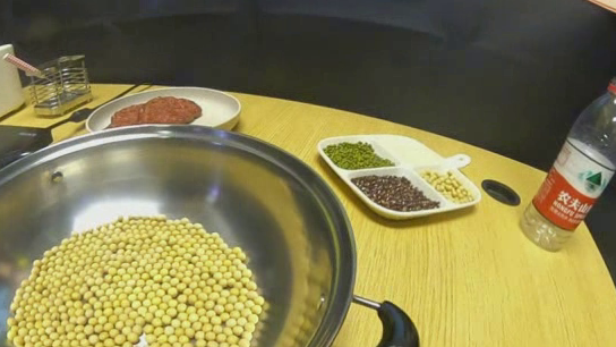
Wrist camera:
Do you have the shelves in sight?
No.
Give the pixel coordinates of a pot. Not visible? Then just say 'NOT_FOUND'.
(126, 293)
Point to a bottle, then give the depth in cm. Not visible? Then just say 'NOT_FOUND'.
(571, 169), 29 centimeters
